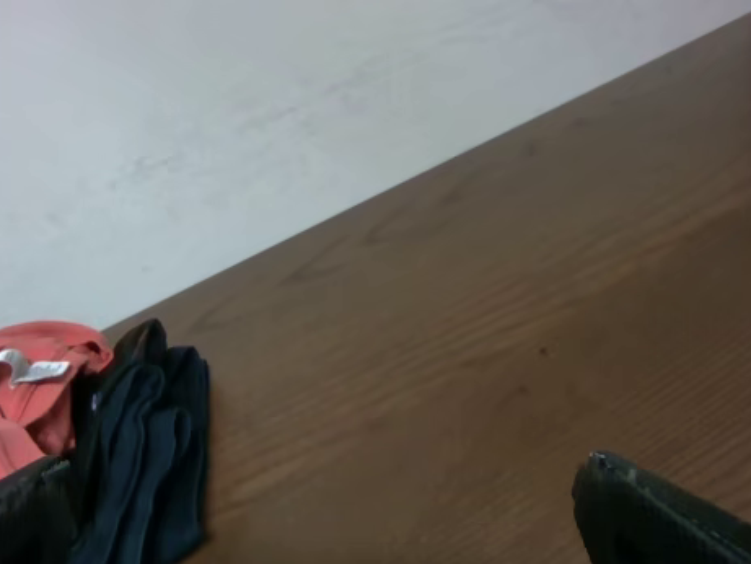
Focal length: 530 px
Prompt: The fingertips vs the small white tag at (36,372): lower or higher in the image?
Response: Lower.

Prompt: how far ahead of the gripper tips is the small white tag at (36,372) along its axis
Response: Approximately 19.2 centimetres.

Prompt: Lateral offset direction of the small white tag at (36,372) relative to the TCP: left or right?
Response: Left.

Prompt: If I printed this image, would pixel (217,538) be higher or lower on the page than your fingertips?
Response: Lower.

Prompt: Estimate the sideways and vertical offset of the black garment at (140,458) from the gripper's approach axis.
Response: Left: 11.0 centimetres, down: 15.2 centimetres.

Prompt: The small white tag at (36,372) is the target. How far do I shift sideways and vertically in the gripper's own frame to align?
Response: Left: 17.5 centimetres, down: 11.0 centimetres.

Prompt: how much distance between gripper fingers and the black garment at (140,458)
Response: Approximately 25.0 centimetres.

